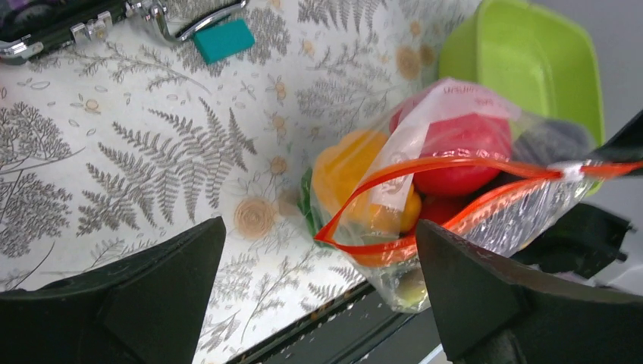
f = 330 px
What's the horizontal offset of the yellow pepper from the tool tip in this view?
Right by 0.6 in.
After a 5.7 in push forward along its pointing axis, is the end effector still shy of the yellow pepper? Write 1 for yes and 0 for no.
0
